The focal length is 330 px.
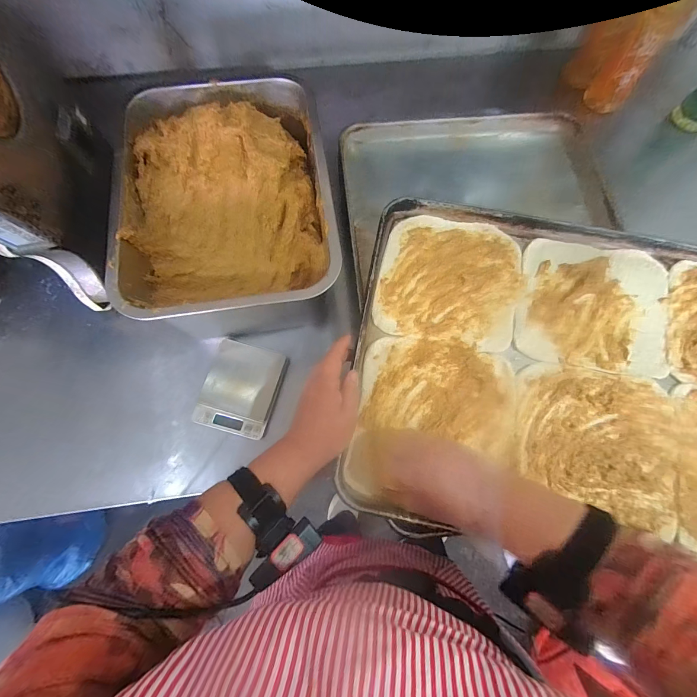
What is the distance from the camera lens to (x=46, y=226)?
1.155 feet

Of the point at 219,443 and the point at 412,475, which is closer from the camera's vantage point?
the point at 412,475

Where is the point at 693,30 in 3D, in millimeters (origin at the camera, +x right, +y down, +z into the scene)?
(741, -682, 713)

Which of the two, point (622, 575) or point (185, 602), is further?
point (185, 602)

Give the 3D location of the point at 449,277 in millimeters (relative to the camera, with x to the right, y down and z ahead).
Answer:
(137, -96, 449)

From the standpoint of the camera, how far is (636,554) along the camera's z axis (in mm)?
228

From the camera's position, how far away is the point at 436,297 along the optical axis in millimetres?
441

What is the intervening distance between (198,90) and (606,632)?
28.22 inches

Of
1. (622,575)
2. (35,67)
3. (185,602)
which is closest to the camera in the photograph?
(622,575)

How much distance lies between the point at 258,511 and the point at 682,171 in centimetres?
101.2

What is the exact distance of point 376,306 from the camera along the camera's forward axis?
435 millimetres

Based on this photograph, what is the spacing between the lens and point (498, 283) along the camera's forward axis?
450mm

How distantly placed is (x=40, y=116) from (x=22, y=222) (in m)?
0.141

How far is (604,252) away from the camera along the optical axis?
465 millimetres

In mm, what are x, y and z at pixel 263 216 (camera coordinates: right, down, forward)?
(-119, -186, 466)

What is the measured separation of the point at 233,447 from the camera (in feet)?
1.517

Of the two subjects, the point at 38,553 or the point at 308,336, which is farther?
the point at 38,553

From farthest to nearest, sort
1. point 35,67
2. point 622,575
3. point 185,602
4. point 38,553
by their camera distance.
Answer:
point 38,553, point 35,67, point 185,602, point 622,575

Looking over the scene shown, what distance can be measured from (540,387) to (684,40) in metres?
0.935

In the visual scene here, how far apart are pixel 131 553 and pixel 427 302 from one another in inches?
15.53

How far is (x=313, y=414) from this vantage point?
33.8 centimetres

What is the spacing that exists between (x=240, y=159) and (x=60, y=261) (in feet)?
0.870

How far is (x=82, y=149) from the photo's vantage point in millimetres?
444
